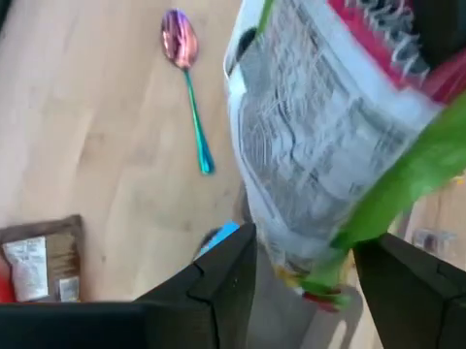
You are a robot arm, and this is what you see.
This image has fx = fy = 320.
To slide the spoon located at x=179, y=39 away from the brown packet located at x=39, y=245, which way should I push it, left or right, from the camera's view?
[A] left [B] right
-> [B] right
If the brown packet located at x=39, y=245 were pushed directly toward the centre of the photo, which way would it move in the image, left or right?
[A] right [B] left
-> [A] right
